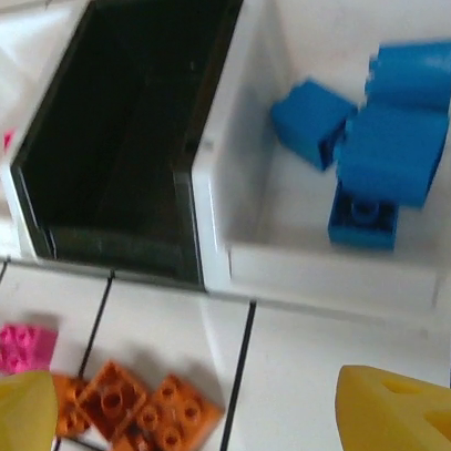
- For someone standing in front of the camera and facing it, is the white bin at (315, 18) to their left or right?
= left
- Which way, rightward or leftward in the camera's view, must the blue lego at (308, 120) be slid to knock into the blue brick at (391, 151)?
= rightward
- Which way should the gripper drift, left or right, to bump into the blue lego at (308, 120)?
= right
